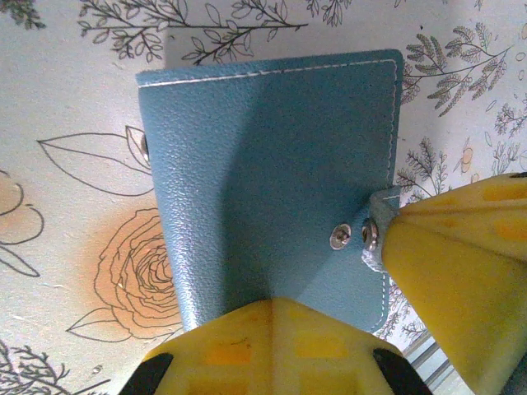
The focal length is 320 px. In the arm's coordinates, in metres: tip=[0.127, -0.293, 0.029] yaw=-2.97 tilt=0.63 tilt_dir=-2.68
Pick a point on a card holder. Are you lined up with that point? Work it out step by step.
Card holder: pixel (264, 181)
Spot straight below the gripper: (243, 290)
Error right in the image ≈ -0.003 m
Error up in the image ≈ 0.040 m
Image right, in the arm's axes = (cos(yaw), sin(yaw)) = (cos(-2.97), sin(-2.97)) = (-0.985, -0.171)
Image up, in the arm's axes = (-sin(yaw), cos(yaw)) = (0.171, -0.985)
Move = error right × image right + error up × image up = -0.003 × (-0.985, -0.171) + 0.040 × (0.171, -0.985) = (0.010, -0.039) m
Target = tip + move = (0.127, -0.293) + (0.010, -0.039) = (0.137, -0.332) m
Distance to move = √(0.010² + (-0.039)²) = 0.040 m
Lined up (within 0.02 m)? 0.040 ≥ 0.02, so no
